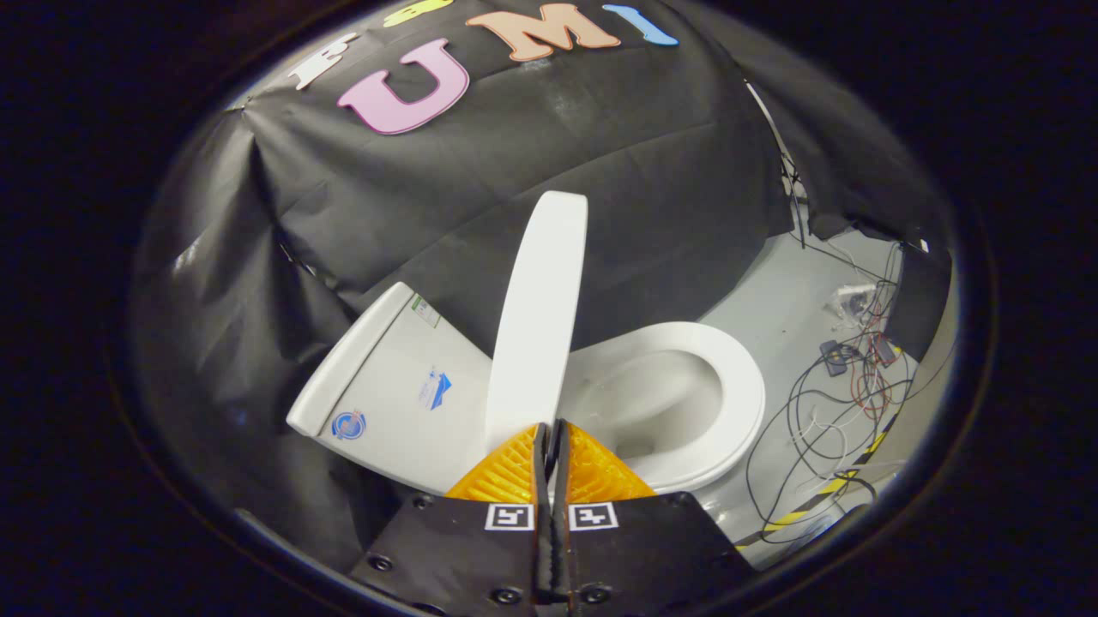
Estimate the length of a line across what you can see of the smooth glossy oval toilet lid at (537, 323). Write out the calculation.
Actual size ~ 3.3 cm
Edges: (501, 317), (572, 330)
Size in the image = sqrt((572 - 501)**2 + (330 - 317)**2) = 72 px
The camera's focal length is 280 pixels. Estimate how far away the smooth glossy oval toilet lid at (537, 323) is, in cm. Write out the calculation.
Distance from the camera = focal length * actual size / size in the image = 280 * 3.3 / 72 = 12.8 cm
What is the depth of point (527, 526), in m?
0.058
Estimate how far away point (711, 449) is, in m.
0.268
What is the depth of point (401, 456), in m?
0.288
